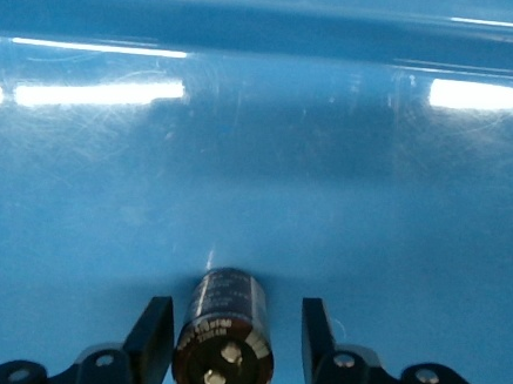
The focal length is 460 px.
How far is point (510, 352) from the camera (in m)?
0.189
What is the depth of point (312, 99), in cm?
17.3
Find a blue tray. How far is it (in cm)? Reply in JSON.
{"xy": [117, 123], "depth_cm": 17.0}
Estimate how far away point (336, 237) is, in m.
0.180
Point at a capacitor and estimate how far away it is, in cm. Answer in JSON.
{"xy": [222, 361], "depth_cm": 12.8}
